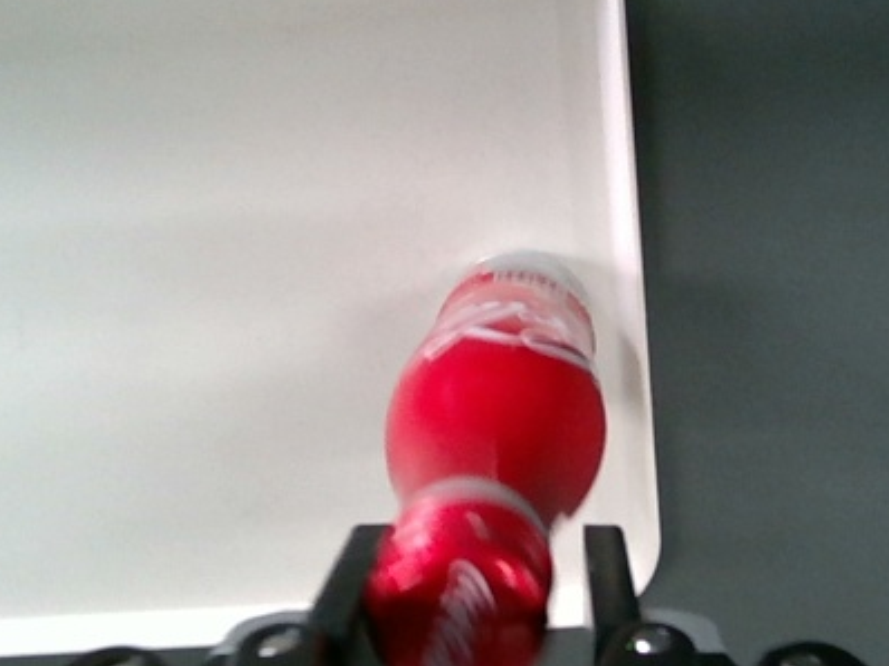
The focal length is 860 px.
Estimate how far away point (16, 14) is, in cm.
29.4
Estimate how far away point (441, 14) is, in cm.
29.0
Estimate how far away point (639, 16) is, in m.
0.290
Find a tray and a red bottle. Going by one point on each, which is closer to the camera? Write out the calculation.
Tray: pixel (159, 168), depth: about 30.3 cm
Red bottle: pixel (499, 410), depth: about 16.5 cm
Comparison: 16.5 < 30.3
Answer: red bottle
